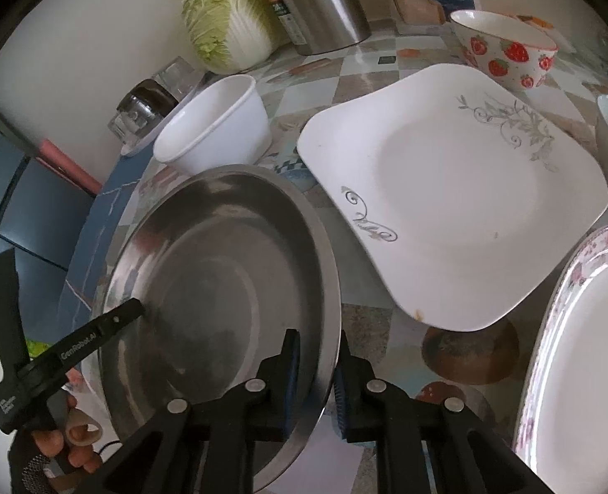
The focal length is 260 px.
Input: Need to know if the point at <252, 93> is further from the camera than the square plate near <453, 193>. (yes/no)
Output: yes
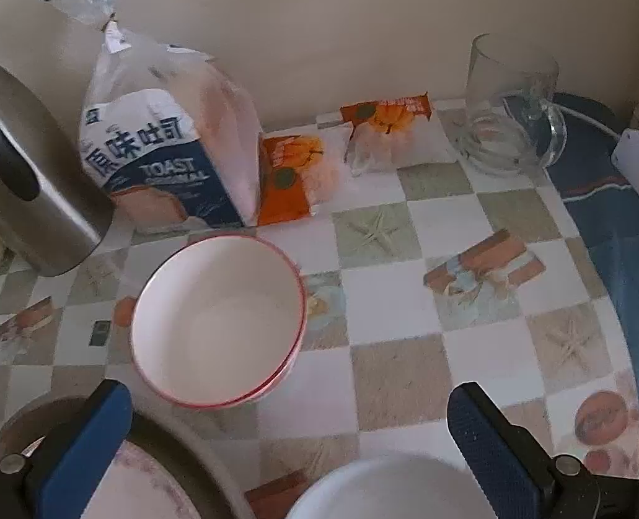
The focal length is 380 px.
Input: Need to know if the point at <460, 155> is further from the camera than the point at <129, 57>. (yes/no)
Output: yes
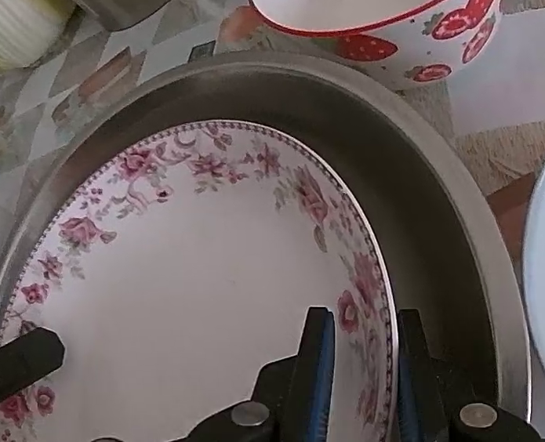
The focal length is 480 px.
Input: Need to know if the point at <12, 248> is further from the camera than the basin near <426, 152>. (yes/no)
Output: yes
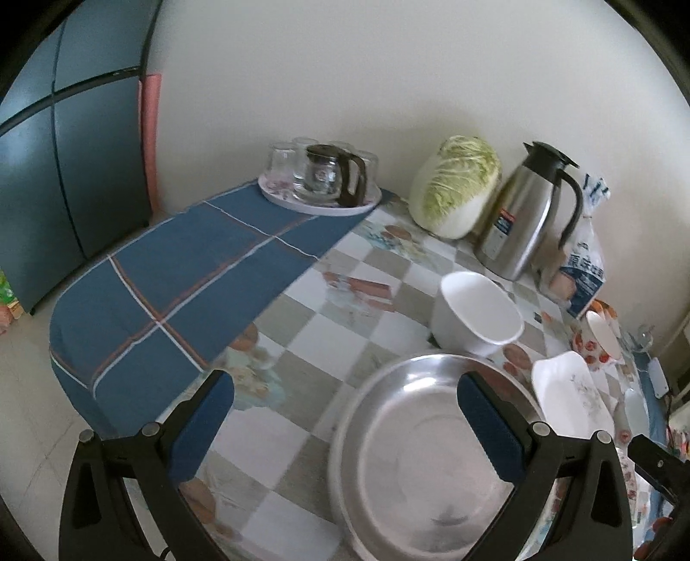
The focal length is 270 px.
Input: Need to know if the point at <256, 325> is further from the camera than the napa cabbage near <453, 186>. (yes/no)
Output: no
